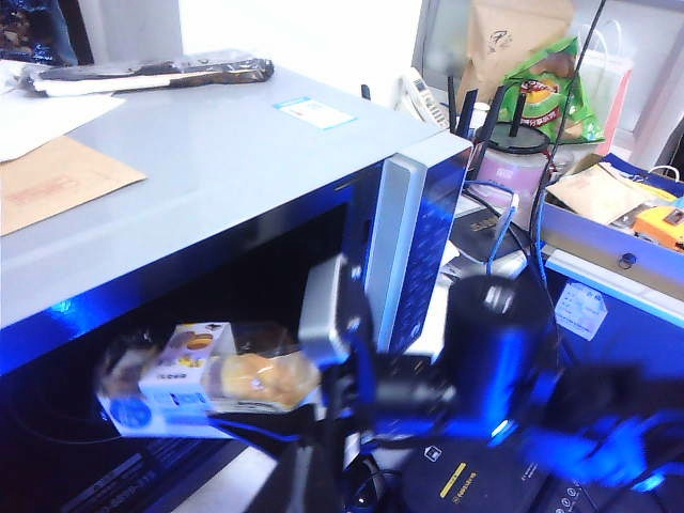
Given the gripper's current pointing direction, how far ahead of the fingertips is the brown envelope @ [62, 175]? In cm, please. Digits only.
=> 20.9
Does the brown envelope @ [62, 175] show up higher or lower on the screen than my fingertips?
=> Higher
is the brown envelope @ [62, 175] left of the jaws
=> Yes
